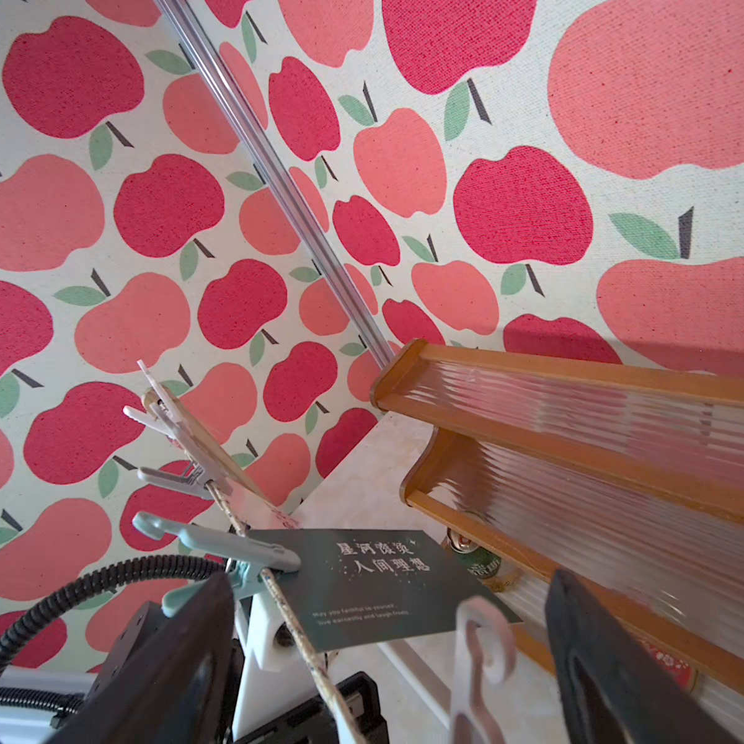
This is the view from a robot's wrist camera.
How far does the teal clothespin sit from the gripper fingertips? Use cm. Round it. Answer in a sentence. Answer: The separation between the fingertips and the teal clothespin measures 13 centimeters.
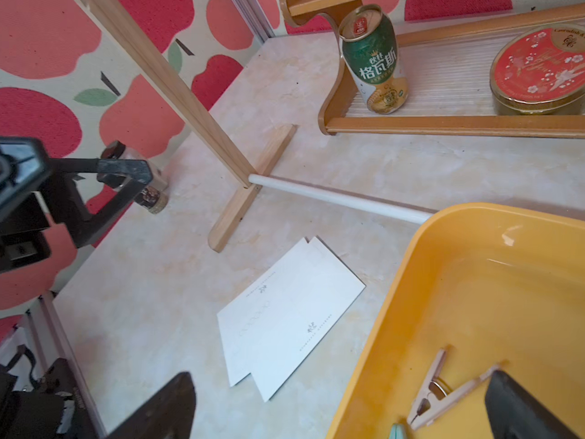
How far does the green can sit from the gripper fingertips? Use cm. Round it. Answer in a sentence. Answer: The separation between the fingertips and the green can measures 34 centimeters.
